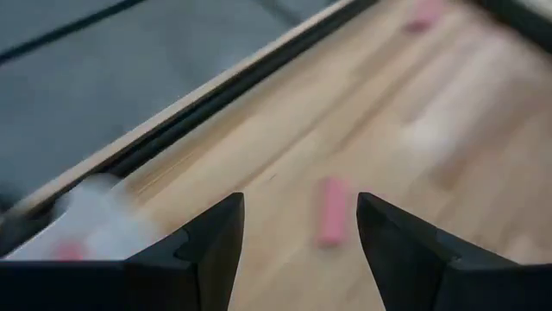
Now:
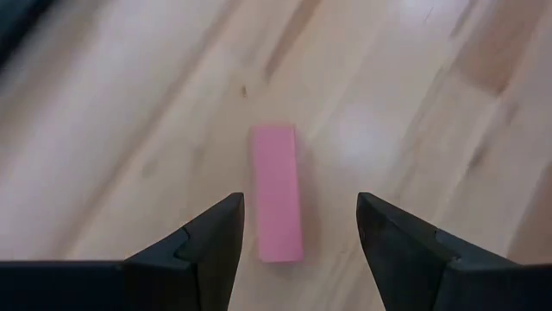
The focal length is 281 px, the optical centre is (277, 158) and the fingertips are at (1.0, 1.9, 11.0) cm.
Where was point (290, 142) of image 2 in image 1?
[340, 189]
